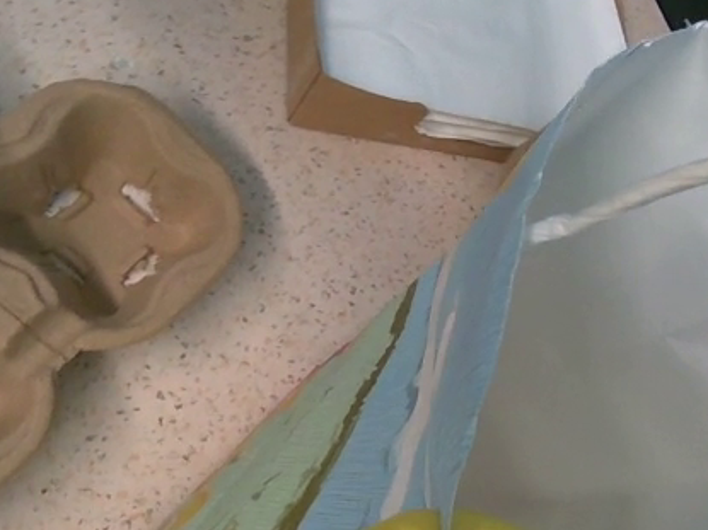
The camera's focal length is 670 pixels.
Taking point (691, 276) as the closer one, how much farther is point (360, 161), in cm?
26.1
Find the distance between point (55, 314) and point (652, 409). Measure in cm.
23.4
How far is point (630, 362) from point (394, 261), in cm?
25.0
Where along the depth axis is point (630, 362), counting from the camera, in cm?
14.1
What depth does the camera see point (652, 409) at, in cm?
14.1
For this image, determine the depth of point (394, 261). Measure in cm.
38.8
